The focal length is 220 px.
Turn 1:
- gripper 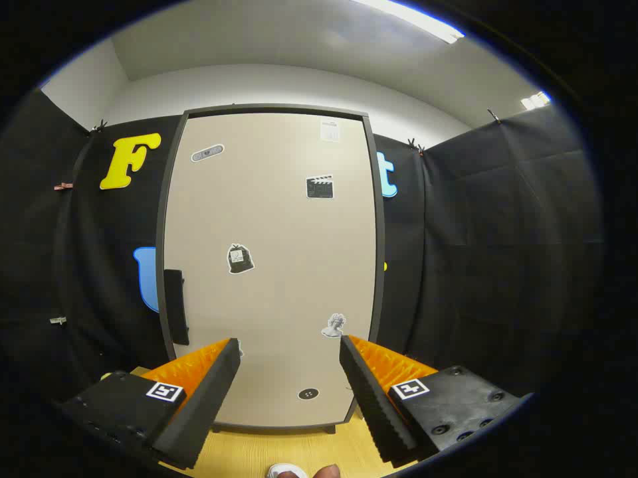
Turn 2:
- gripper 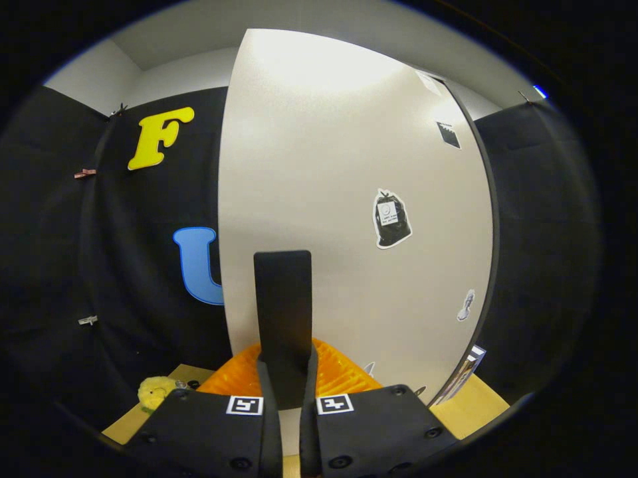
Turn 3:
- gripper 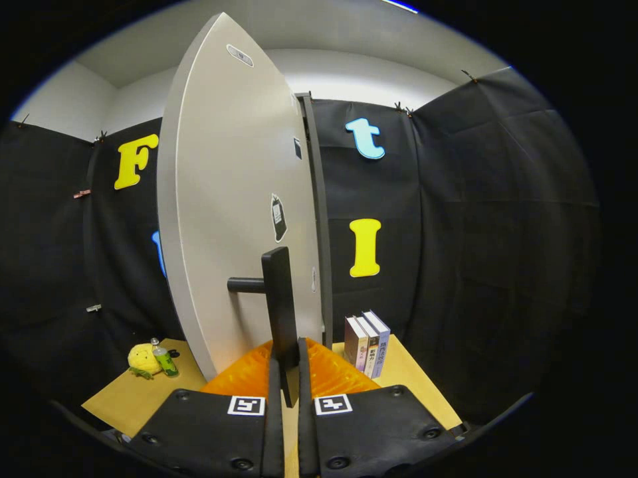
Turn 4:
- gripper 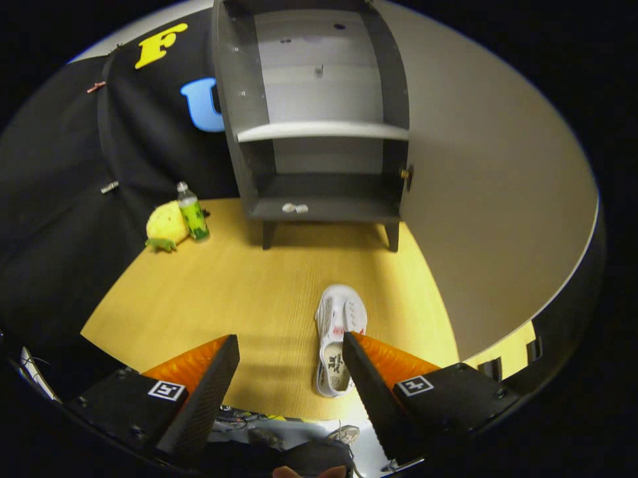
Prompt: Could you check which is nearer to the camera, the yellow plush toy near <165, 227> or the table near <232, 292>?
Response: the table

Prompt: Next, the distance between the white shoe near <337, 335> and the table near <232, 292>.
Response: 9.8 inches

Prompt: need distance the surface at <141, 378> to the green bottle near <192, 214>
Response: 21.9 inches

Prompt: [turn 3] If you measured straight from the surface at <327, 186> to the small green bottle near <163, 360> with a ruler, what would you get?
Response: 39.1 inches

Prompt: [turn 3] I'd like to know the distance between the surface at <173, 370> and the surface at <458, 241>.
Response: 49.6 inches

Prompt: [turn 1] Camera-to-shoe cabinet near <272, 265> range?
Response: 12.9 inches

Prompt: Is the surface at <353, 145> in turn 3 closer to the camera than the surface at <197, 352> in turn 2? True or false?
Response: false

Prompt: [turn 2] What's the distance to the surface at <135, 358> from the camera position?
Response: 17.8 inches

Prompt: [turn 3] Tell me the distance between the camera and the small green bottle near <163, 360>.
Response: 18.5 inches

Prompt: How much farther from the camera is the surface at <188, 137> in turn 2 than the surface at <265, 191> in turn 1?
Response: 10.2 inches

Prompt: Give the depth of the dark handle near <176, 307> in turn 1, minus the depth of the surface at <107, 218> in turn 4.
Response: -10.5 inches

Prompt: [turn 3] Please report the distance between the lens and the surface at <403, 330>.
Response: 40.2 inches

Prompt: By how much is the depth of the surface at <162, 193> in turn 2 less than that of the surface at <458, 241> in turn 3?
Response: 9.8 inches

